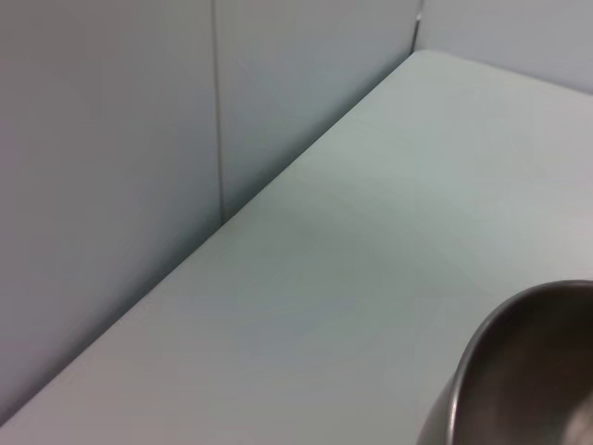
Prompt: Is the spot at x=131, y=43 more remote from the camera than the spot at x=64, y=25? Yes or no?
Response: yes

Prompt: Locate a grey wall and estimate the distance from the camera (centimetres).
Response: x=112, y=139, 34 centimetres

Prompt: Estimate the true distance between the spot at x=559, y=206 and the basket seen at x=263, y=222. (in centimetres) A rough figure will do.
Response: I can't find the basket in this picture.

Prompt: The spot at x=327, y=241 and the spot at x=124, y=298: distance, in centimetres? A rough figure will do.
Response: Just about 17 centimetres.

